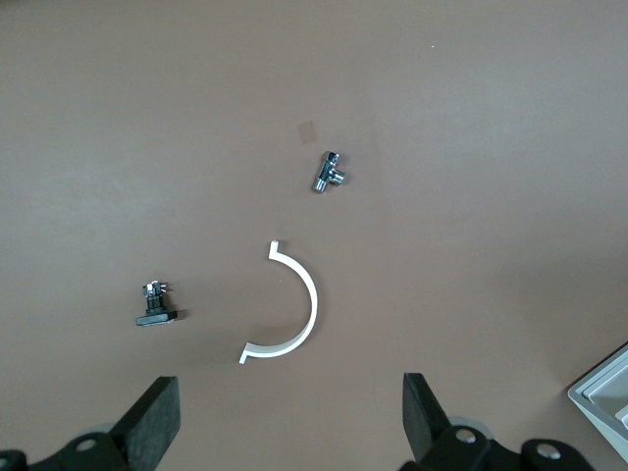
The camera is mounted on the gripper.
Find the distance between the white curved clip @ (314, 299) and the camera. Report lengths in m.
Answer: The white curved clip @ (314, 299) sits about 0.57 m away.
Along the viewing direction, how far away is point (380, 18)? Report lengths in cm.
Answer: I'd estimate 53 cm.
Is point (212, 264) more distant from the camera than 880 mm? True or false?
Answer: False.
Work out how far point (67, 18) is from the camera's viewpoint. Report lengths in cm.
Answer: Around 54 cm.
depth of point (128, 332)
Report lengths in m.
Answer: 0.59 m or so.
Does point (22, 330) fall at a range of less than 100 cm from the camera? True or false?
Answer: True.
